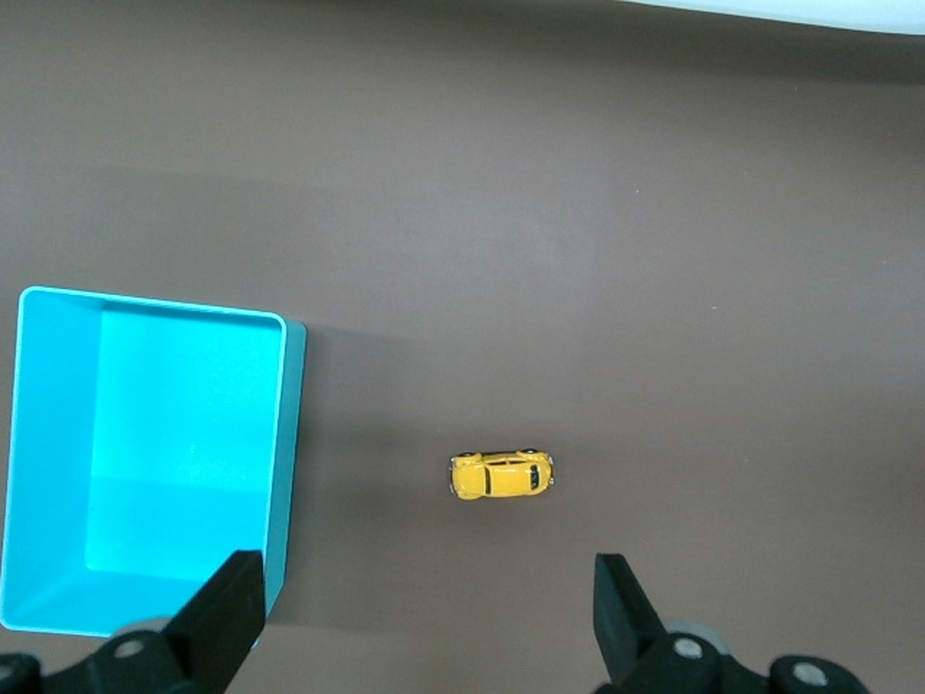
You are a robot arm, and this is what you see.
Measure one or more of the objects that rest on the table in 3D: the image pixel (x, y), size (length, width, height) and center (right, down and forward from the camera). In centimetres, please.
1. yellow toy car: [528, 472]; [10.8, 4.5, 3.6]; [4.0, 13.3, 59.9] cm

